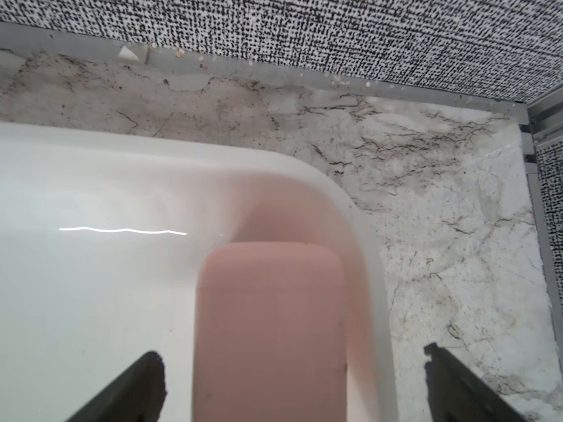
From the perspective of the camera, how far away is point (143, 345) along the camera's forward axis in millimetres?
151

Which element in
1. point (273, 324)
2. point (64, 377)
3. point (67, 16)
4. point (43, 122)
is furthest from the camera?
point (67, 16)

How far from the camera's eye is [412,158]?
0.684 feet

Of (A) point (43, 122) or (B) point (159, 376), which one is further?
(A) point (43, 122)

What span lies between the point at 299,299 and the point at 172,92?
0.528 feet

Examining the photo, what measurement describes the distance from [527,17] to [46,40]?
333 mm

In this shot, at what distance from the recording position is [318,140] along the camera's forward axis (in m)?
0.198

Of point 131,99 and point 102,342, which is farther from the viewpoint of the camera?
point 131,99

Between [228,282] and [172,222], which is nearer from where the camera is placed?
[228,282]

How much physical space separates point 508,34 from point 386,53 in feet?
0.300

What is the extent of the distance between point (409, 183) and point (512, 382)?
0.500 feet

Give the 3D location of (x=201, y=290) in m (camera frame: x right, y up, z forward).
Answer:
(-0.025, -0.023, 0.086)

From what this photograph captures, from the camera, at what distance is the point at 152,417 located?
0.298 ft

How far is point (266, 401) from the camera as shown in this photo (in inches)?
3.23

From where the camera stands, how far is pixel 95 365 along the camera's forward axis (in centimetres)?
14.6

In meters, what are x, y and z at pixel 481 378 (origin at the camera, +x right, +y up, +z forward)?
(0.142, -0.110, 0.183)

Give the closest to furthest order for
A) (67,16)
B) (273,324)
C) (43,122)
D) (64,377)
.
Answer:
(273,324) → (64,377) → (43,122) → (67,16)

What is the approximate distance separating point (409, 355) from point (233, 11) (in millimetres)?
249

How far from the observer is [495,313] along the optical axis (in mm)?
194

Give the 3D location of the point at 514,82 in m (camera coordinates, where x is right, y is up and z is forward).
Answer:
(0.221, 0.113, 0.247)

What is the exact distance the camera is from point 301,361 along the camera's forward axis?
86mm

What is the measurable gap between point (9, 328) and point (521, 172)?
0.365m

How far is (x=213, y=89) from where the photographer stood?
0.193m
